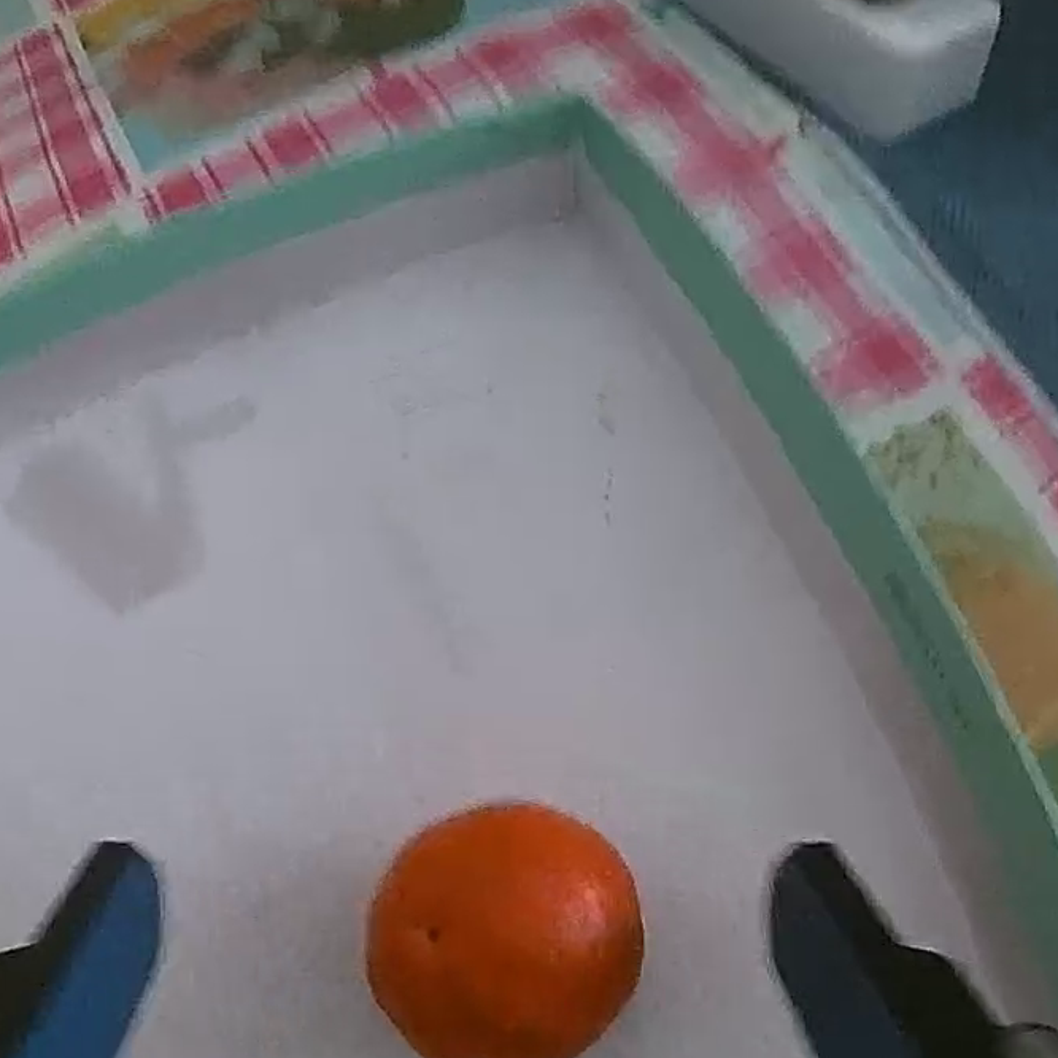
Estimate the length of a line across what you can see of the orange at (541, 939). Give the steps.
Physical span ≈ 3.4 cm
Endpoints: (367, 939), (642, 939)
Span in the image = 642 - 367 = 275 px
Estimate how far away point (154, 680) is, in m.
0.157
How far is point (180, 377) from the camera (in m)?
0.179
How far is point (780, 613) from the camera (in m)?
0.151
